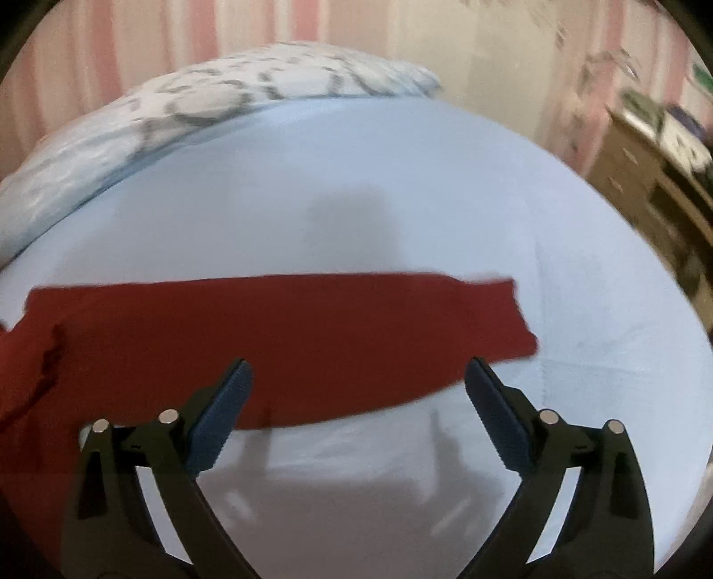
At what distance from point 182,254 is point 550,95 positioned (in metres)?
2.17

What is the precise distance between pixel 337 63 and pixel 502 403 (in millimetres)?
742

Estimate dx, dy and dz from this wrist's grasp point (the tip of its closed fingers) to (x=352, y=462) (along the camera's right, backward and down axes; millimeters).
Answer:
(-3, -7, 67)

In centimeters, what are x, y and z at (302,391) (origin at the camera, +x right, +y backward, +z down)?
(-3.4, -16.2, 6.7)

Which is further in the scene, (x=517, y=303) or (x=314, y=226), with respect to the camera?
(x=314, y=226)

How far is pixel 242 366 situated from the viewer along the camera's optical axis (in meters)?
0.10

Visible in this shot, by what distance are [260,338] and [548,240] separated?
0.32 m

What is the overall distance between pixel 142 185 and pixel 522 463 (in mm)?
539

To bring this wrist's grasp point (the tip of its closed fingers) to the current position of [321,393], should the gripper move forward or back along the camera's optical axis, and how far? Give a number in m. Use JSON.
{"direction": "forward", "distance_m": 0.033}

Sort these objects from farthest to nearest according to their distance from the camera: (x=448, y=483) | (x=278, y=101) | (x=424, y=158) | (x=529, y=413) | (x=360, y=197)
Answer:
(x=278, y=101) → (x=424, y=158) → (x=360, y=197) → (x=448, y=483) → (x=529, y=413)

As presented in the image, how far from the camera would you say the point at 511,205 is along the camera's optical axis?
300 mm

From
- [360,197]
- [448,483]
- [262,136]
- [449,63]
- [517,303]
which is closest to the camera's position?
[448,483]

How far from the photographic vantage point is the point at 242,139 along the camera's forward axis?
0.41 m

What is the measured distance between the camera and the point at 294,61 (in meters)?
0.52

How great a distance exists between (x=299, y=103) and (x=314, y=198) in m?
0.35

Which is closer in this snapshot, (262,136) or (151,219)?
(151,219)

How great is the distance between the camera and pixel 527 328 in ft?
0.63

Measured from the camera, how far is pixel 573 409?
5.72 inches

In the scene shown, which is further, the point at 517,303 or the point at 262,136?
the point at 262,136

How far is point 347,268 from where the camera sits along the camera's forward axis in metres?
0.23

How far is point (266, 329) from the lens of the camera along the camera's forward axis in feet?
0.62

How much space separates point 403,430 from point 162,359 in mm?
177

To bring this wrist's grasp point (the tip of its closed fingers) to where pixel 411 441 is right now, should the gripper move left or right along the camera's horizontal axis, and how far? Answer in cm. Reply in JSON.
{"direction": "right", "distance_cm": 3.2}

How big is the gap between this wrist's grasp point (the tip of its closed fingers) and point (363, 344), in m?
0.05

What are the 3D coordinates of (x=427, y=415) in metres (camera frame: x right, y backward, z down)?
(0.044, -0.154, 0.081)

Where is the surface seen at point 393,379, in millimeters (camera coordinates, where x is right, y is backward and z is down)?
(24, -169, 61)

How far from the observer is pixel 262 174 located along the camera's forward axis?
32.5 centimetres
